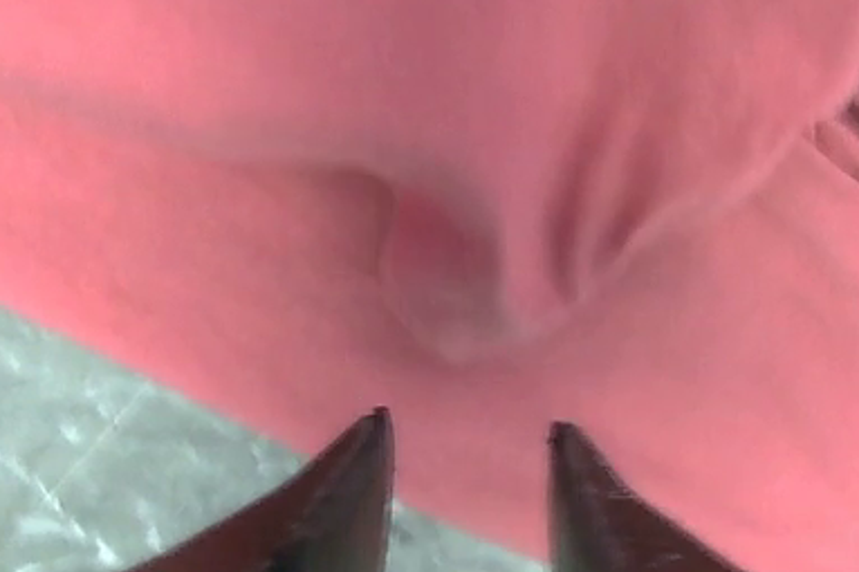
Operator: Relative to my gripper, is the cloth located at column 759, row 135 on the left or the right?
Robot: Easy: right.
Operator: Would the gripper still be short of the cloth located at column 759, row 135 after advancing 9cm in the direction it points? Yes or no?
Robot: no
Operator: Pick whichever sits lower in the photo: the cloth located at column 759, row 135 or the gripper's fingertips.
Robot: In the photo, the gripper's fingertips appear lower than the cloth located at column 759, row 135.
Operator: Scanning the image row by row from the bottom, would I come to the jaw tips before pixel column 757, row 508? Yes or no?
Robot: No.
